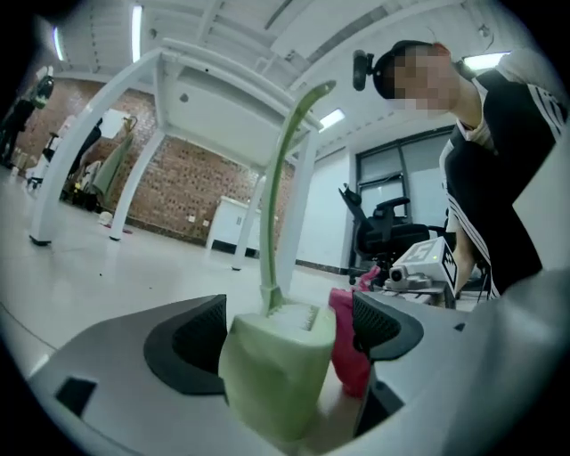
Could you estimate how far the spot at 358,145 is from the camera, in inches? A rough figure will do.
Roughly 95 inches.
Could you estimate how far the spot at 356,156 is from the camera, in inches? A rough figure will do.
Roughly 104 inches.
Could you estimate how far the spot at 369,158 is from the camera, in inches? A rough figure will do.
Roughly 97 inches.
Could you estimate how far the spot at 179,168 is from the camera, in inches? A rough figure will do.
Roughly 69 inches.
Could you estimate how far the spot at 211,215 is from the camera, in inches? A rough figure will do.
Roughly 82 inches.
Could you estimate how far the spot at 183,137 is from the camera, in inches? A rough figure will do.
Roughly 23 inches.
